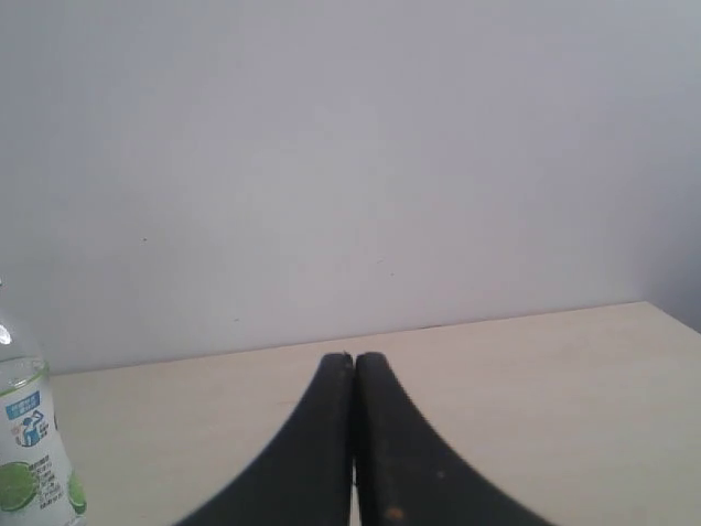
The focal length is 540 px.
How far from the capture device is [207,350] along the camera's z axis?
0.70 metres

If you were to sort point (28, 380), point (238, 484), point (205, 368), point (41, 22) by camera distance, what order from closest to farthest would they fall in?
point (238, 484) < point (28, 380) < point (41, 22) < point (205, 368)

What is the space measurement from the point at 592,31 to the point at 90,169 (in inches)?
22.45

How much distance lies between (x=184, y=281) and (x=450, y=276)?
33.0cm

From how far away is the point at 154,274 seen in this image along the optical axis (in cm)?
65.7

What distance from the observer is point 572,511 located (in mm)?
416

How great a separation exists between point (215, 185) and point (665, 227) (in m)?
0.56

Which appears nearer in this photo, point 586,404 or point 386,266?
point 586,404

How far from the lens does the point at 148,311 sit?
2.216ft

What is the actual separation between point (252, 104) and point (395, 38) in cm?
16.8

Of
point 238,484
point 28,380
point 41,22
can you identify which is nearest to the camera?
point 238,484

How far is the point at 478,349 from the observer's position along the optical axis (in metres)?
0.66

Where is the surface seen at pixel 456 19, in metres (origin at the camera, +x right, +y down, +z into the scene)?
(0.113, -0.259, 0.571)

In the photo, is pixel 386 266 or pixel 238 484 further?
pixel 386 266

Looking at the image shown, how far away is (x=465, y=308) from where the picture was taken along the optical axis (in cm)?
71.4

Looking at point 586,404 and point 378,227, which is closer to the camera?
point 586,404

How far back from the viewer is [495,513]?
2.49 inches

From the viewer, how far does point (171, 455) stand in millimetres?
523

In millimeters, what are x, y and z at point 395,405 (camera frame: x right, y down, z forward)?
(7, 23, 88)

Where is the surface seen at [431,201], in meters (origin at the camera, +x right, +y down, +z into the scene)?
(0.097, -0.074, 0.651)

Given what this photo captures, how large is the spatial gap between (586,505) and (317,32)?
495mm

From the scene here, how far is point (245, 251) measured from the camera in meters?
0.66

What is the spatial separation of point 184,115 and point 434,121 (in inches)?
10.91
